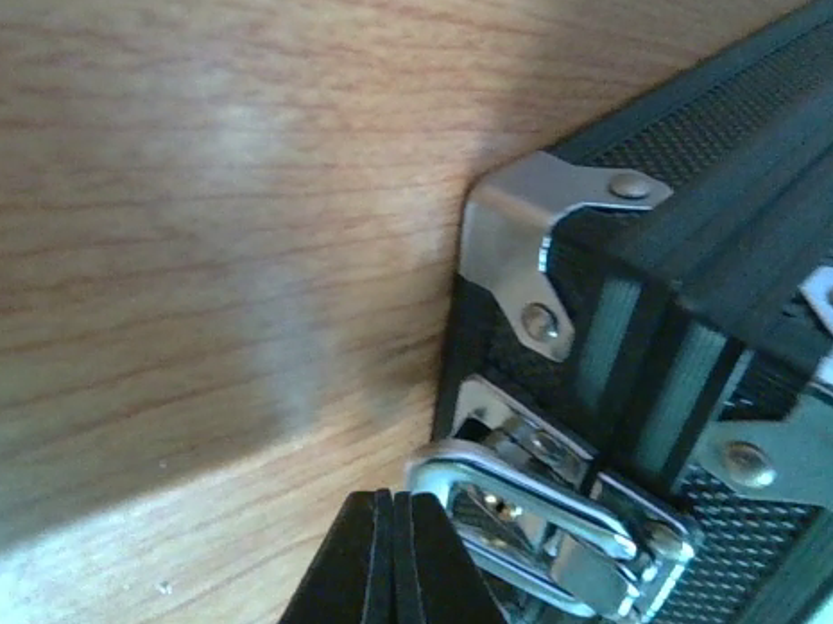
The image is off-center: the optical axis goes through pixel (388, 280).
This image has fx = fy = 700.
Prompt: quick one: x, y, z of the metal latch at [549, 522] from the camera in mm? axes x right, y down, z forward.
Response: 24, 36, 104

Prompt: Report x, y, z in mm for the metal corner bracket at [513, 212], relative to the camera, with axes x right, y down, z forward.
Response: 17, -9, 96

